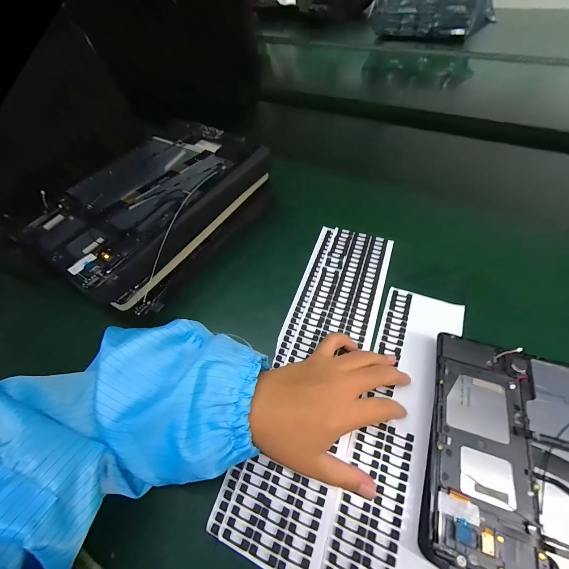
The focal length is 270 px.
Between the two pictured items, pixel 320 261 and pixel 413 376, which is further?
pixel 320 261

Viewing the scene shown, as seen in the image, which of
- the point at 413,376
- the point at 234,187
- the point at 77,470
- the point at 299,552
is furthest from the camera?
the point at 234,187

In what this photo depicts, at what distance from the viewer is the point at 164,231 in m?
0.251

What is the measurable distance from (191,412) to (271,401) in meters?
0.056

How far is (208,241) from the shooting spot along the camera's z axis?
317mm

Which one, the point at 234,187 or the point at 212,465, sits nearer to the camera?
the point at 212,465

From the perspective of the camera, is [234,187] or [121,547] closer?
[121,547]

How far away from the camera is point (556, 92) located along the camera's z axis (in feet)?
2.193

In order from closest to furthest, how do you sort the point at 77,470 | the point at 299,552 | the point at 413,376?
the point at 77,470 < the point at 299,552 < the point at 413,376

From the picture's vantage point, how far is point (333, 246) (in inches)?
12.79

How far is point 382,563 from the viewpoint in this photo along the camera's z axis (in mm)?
177

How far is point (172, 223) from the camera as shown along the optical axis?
0.255 meters

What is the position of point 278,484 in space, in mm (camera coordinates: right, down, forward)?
(-5, 151, 204)

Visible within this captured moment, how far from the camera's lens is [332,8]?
3.036 ft

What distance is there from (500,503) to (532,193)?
0.555 meters

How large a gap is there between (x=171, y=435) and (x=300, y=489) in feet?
0.342

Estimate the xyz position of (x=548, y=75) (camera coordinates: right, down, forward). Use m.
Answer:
(0.640, -0.506, 0.653)

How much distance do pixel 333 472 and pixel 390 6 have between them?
96.5cm

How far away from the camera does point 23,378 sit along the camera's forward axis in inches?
8.02

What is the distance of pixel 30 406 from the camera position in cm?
19.0

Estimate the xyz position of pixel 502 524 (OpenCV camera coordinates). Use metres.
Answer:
(0.133, 0.146, 0.164)

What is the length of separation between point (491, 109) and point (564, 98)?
146mm

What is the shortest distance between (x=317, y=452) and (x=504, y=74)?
3.195 feet
